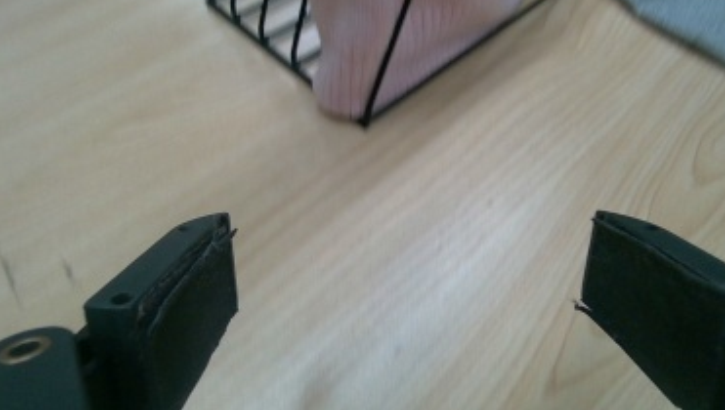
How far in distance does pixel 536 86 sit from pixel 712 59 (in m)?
0.107

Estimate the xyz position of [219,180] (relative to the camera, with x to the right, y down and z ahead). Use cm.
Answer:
(-7.0, -1.2, 20.8)

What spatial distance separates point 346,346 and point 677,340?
11.4 centimetres

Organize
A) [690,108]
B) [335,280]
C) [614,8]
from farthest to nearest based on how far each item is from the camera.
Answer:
[614,8], [690,108], [335,280]

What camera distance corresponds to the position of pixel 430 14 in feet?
0.672

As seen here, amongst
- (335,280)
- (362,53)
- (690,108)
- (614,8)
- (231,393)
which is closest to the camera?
(231,393)

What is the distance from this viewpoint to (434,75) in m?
0.243

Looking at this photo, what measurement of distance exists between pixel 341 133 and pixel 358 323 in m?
0.100

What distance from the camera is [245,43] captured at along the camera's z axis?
0.263m

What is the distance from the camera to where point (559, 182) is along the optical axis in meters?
0.201

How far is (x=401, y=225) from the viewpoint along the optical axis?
0.630 feet

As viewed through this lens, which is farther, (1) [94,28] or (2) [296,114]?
(1) [94,28]

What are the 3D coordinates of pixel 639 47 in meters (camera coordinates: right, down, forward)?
(0.165, -0.094, 0.251)

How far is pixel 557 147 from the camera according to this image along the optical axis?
0.213 m

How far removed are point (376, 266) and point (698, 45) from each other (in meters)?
0.235

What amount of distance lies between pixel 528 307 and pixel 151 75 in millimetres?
239

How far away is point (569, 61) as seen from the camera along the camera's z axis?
24.7 centimetres

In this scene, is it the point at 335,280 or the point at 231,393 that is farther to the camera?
the point at 335,280

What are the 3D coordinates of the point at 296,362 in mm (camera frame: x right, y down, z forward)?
(-25, 60, 161)

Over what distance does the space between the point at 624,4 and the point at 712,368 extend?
28.3cm

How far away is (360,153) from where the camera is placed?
0.214m

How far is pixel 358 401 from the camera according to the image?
0.154m

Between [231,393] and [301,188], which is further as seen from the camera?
[301,188]
